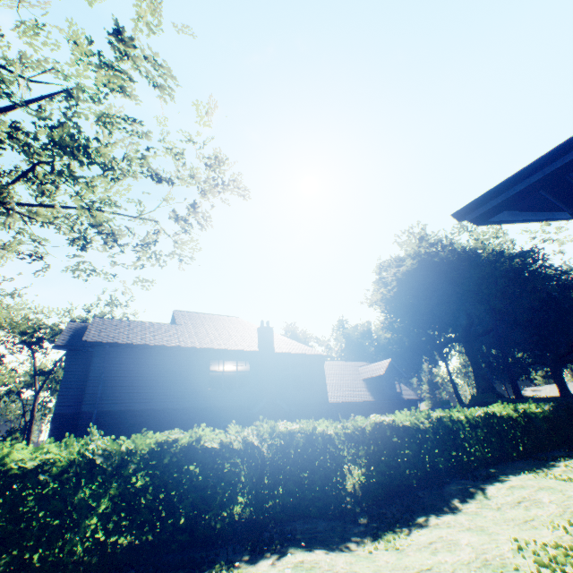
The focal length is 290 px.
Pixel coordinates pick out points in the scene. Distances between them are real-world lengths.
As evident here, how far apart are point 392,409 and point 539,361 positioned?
147ft

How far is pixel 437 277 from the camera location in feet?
138

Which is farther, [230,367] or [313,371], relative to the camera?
[230,367]

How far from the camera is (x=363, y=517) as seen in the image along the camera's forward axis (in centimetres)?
820

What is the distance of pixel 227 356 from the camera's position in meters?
18.9

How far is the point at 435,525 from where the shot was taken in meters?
7.15

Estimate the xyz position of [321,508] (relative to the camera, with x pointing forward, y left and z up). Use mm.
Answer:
(8172, -1009, -6346)

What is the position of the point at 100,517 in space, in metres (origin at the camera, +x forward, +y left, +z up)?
(6.03, 3.91, -4.85)

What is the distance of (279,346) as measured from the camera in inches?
857

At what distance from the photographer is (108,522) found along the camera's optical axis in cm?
621

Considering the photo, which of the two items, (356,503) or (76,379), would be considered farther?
(76,379)

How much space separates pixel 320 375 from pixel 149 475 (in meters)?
16.4

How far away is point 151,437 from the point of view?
7148 millimetres

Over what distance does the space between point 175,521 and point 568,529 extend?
8572 mm

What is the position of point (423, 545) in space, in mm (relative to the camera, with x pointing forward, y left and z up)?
(6094, -2904, -5513)

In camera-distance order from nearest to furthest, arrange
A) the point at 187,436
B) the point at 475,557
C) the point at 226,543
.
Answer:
the point at 475,557 < the point at 226,543 < the point at 187,436

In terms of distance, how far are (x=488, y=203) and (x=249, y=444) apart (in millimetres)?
8423

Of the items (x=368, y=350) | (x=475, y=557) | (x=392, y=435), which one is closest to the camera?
(x=475, y=557)

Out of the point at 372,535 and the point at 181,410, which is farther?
the point at 181,410

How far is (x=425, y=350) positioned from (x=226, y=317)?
4135 centimetres

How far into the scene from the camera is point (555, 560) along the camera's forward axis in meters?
4.71

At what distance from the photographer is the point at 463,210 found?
118 inches

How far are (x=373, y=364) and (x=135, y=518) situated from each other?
2410cm
